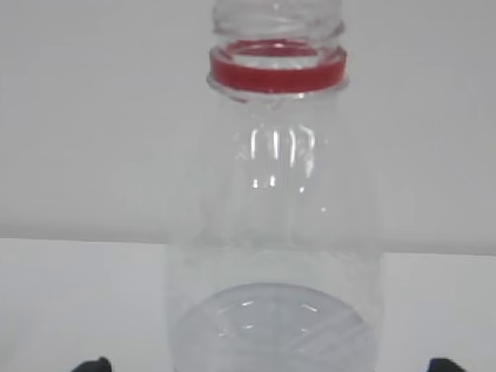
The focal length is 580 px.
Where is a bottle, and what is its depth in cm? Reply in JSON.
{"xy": [286, 316], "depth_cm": 14.5}
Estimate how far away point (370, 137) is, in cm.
41.0
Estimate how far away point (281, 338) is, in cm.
14.6
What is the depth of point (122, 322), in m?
0.37
